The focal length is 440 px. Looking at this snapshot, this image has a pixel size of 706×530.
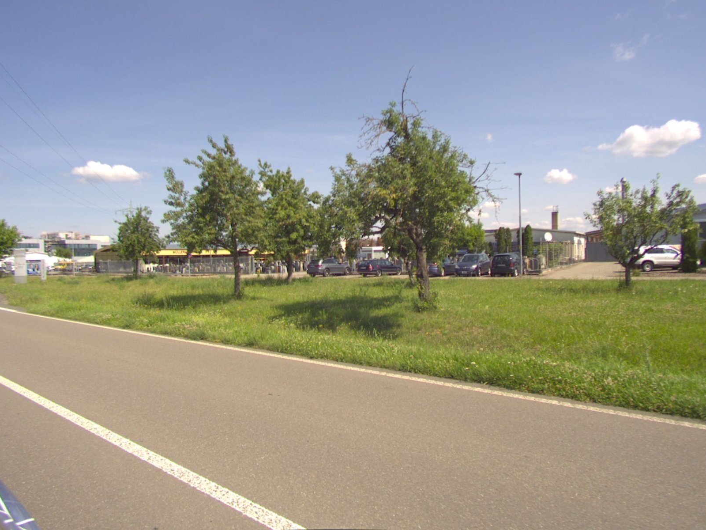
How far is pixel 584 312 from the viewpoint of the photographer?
1053cm

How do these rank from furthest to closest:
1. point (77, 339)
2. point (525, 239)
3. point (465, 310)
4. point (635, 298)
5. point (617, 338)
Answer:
point (525, 239) → point (635, 298) → point (465, 310) → point (77, 339) → point (617, 338)

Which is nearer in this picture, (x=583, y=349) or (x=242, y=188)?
(x=583, y=349)

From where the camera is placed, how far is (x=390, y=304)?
1329cm

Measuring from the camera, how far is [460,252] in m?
19.7

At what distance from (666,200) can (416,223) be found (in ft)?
27.3

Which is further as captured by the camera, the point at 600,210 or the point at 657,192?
the point at 600,210

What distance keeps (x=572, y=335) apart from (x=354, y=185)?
21.9 feet

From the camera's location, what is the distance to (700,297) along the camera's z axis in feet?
40.7

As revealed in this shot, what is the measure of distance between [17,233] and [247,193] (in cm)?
5165

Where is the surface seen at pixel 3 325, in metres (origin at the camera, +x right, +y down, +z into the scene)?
(-10.55, 1.77, 12.95)

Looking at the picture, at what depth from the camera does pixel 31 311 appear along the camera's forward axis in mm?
16345

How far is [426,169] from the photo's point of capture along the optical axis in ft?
33.3

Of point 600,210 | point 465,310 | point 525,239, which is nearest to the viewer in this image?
point 465,310

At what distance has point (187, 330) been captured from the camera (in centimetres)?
997

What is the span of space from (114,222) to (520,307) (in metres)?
31.2

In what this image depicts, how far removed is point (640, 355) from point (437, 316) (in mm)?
4454

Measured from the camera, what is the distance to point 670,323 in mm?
8799

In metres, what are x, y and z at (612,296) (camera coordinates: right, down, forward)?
(7.20, 0.84, 12.49)

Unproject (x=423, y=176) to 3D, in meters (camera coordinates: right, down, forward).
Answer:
(1.61, -1.97, 10.09)

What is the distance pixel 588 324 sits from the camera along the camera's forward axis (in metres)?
9.10

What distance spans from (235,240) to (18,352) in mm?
8653

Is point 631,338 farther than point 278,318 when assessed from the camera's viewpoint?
No
